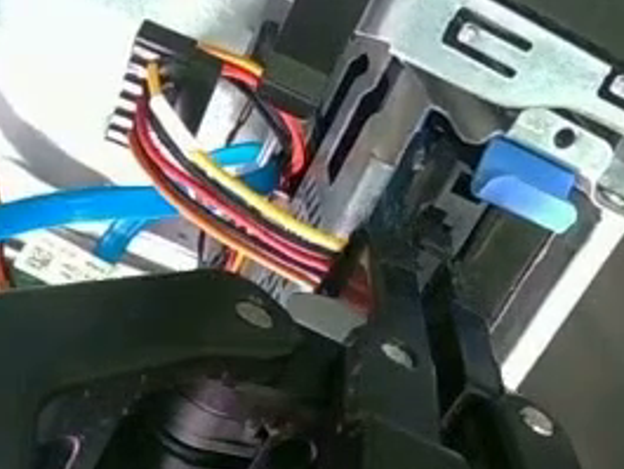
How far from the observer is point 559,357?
274mm

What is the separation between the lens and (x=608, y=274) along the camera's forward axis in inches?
10.51

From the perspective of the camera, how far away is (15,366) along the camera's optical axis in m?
0.084

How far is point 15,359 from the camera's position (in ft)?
0.279

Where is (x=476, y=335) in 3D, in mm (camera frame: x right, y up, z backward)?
(25, -16, -142)

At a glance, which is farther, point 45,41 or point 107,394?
point 45,41

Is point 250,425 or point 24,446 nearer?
point 24,446

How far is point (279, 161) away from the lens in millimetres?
222

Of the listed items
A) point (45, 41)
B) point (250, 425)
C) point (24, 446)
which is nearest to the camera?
point (24, 446)

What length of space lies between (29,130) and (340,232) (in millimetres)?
172

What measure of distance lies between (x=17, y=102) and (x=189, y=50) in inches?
5.78

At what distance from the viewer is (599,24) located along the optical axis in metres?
0.126

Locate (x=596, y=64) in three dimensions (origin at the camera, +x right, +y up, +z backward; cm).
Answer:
(4.0, 2.3, -13.2)

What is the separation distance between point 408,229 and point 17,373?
0.292 ft

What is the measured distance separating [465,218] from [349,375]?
0.182 feet

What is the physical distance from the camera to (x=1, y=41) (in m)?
0.294

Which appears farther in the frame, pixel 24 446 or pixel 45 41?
pixel 45 41

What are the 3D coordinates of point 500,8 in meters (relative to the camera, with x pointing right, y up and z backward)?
(0.025, 0.030, -0.129)

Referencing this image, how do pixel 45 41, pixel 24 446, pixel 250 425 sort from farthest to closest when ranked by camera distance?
pixel 45 41
pixel 250 425
pixel 24 446

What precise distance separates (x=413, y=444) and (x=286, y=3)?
65 mm

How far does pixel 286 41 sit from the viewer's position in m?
0.129

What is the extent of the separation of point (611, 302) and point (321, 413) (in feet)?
0.550

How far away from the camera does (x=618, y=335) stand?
0.245 meters
